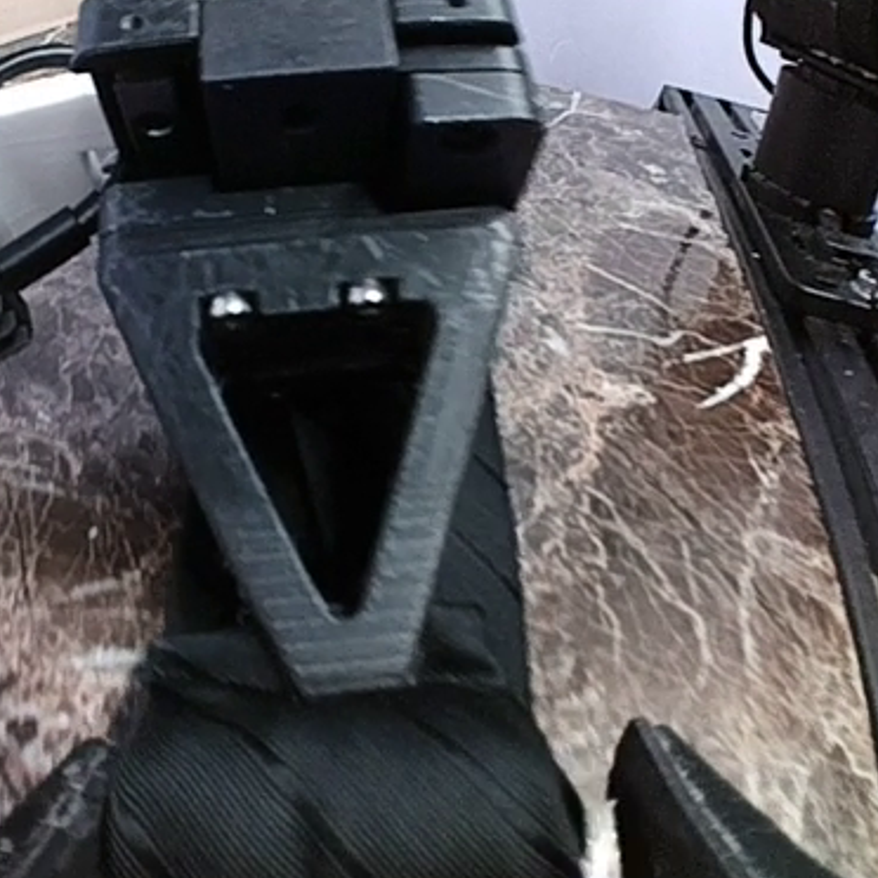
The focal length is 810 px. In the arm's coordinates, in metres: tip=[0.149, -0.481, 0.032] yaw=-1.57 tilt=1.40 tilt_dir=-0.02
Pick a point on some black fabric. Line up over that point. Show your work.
Black fabric: at (423, 796)
Spot straight below the gripper: (379, 779)
Error right in the picture ≈ 0.004 m
Error up in the picture ≈ -0.007 m
Picture right, in the arm's axes = (cos(yaw), sin(yaw)) = (cos(-1.57), sin(-1.57)) = (0.001, -1.000)
Picture up, in the arm's axes = (-sin(yaw), cos(yaw)) = (1.000, 0.001)
Move = error right × picture right + error up × picture up = 0.004 × (0.001, -1.000) + (-0.007) × (1.000, 0.001) = (-0.007, -0.004) m
Goal = tip + move = (0.149, -0.481) + (-0.007, -0.004) = (0.142, -0.485) m
Length of the move = √((-0.007)² + (-0.004)²) = 0.008 m
Lined up already (within 0.02 m)? 0.008 < 0.02, so yes
